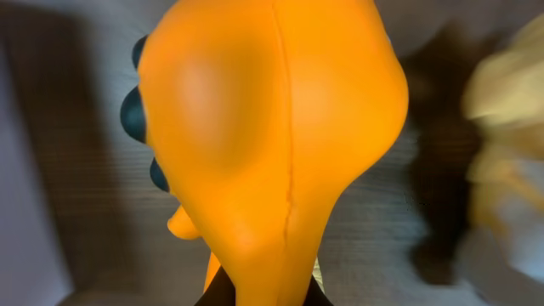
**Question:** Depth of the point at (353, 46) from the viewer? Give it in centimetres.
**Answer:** Approximately 6.3 cm.

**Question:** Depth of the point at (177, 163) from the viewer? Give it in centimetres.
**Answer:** Approximately 6.5 cm.

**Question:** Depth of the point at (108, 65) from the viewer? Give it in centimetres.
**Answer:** Approximately 14.7 cm.

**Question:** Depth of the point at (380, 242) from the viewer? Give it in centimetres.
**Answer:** Approximately 15.7 cm.

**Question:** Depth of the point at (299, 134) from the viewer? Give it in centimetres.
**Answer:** Approximately 6.0 cm.

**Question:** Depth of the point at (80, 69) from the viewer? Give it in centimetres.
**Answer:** Approximately 14.9 cm.

